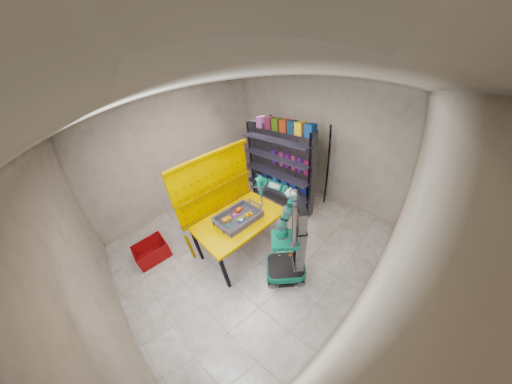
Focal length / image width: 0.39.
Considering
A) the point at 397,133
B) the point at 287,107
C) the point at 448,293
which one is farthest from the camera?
the point at 287,107

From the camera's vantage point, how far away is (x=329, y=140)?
11.184 feet

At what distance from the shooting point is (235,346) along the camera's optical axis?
1909 millimetres

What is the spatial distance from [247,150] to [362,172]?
7.672ft

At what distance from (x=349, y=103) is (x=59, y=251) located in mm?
4706

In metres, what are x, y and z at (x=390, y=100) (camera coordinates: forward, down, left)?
(2.439, -1.463, -2.151)

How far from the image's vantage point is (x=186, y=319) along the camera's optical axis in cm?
222.8

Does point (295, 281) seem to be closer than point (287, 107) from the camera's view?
Yes

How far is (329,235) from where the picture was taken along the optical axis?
335.9 centimetres

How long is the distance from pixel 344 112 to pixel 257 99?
7.463 ft

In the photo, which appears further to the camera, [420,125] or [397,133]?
[397,133]

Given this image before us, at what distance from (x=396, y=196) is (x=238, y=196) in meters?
2.931

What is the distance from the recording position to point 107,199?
3258mm

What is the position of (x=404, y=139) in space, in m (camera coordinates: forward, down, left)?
(2.545, -0.859, -2.429)

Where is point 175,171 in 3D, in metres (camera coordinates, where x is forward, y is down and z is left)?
(2.420, -0.265, 1.040)

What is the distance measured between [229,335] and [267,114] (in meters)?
4.525

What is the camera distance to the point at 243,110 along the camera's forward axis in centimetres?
491.4

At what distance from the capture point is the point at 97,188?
119.63 inches

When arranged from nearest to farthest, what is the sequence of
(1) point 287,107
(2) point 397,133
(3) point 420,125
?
(3) point 420,125 < (2) point 397,133 < (1) point 287,107

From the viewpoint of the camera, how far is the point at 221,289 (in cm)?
265.0

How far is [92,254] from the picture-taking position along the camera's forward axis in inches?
94.98

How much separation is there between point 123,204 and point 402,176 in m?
5.437

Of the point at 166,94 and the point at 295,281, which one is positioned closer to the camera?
the point at 295,281
